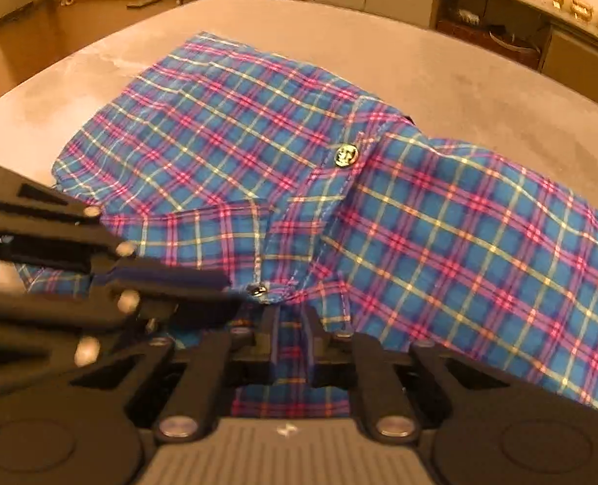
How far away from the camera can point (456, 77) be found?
443 millimetres

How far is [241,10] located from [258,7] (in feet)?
0.121

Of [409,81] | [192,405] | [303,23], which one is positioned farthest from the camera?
[303,23]

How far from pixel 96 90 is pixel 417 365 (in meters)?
0.540

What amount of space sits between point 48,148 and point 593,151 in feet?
2.264

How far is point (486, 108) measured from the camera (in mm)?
395

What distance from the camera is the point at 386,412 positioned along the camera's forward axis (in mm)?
61

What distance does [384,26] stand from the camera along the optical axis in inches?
22.05

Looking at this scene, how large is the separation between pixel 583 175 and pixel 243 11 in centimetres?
65.4

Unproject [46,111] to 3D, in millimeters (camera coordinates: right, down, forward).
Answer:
(-365, -190, 415)

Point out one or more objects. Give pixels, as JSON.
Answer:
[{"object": "plaid shirt", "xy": [383, 206]}]

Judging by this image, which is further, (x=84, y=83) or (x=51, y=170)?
(x=84, y=83)

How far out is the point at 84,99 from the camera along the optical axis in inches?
16.81

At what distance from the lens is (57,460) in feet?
0.139

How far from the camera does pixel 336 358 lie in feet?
0.304

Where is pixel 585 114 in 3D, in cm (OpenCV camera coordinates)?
(44.8, -19.6, 41.5)

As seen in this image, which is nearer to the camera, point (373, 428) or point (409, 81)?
point (373, 428)

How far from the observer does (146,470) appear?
48 millimetres
